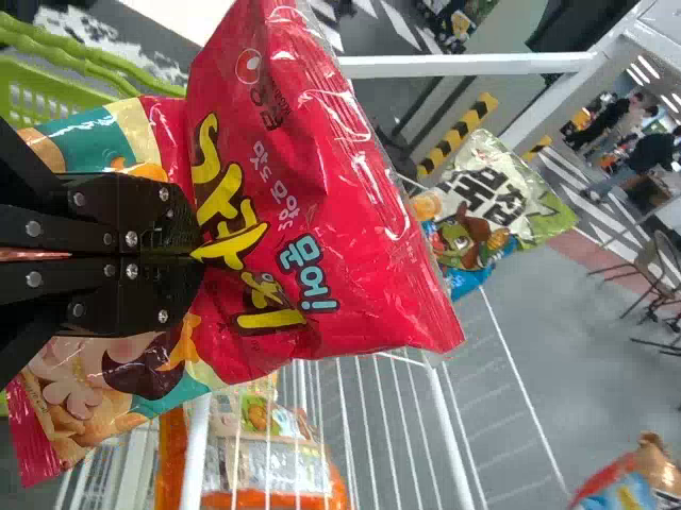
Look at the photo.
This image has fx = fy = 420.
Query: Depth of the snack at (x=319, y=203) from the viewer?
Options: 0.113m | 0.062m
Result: 0.113m
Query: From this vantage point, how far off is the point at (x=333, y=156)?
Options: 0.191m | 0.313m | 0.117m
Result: 0.117m
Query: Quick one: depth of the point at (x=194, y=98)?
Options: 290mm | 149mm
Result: 149mm
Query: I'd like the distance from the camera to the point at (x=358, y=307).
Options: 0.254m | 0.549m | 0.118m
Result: 0.118m
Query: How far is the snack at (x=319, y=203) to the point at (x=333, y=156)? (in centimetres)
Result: 1.5cm
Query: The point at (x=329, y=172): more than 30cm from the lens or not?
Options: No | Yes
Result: No
